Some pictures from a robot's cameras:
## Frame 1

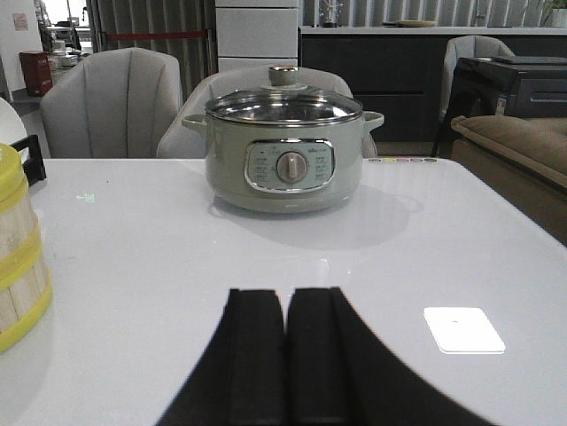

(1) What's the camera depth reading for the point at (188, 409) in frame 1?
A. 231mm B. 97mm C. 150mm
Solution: B. 97mm
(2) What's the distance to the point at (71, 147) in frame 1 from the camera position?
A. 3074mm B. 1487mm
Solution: B. 1487mm
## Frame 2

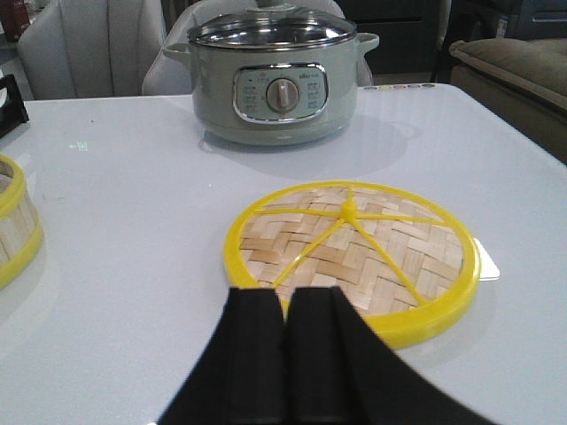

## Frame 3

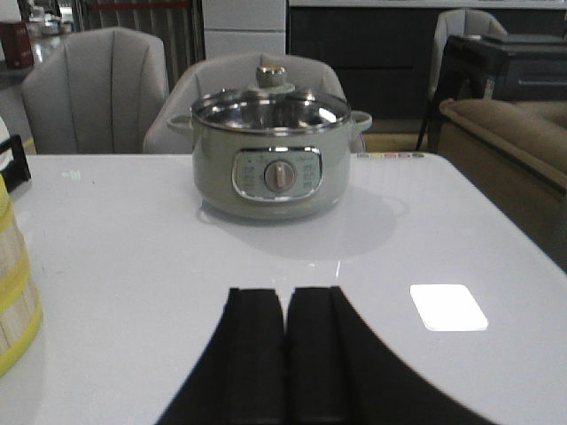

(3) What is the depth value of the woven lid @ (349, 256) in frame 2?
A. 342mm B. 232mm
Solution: A. 342mm
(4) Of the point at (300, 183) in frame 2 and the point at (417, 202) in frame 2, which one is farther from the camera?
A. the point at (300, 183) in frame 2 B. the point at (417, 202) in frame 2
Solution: A. the point at (300, 183) in frame 2
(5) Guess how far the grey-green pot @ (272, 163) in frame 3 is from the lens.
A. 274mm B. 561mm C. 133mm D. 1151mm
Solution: B. 561mm
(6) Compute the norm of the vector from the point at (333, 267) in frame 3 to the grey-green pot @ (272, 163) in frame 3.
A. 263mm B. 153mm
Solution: B. 153mm
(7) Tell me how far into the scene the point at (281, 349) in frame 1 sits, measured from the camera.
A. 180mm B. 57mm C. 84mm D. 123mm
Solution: D. 123mm
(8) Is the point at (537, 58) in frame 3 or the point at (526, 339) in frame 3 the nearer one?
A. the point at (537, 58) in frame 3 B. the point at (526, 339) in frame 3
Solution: B. the point at (526, 339) in frame 3
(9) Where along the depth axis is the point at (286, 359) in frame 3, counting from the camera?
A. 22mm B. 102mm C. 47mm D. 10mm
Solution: B. 102mm
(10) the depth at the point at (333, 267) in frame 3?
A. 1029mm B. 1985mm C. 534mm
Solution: C. 534mm
